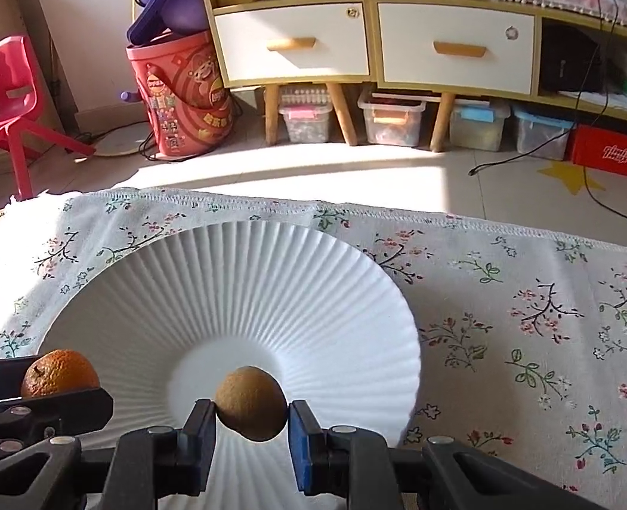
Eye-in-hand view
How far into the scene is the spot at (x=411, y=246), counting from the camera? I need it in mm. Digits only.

331

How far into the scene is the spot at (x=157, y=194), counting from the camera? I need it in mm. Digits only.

395

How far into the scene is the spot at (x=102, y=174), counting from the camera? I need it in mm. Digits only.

1247

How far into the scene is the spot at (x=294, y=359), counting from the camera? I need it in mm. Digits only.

245

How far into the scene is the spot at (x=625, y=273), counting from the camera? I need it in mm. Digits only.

296

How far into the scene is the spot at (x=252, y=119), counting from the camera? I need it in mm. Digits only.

1347

